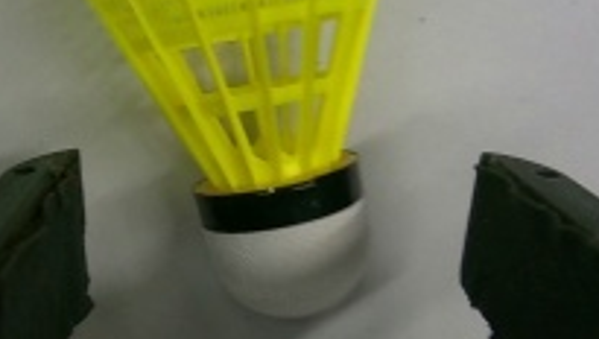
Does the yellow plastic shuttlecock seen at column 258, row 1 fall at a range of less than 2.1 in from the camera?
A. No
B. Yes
A.
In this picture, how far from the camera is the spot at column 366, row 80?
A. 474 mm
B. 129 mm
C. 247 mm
B.
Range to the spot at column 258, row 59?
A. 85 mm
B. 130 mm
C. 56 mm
A.
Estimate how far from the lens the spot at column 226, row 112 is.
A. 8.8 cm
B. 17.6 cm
A.
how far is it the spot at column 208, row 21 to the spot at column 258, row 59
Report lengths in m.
0.008 m.
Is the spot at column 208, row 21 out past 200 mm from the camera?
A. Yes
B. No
B.
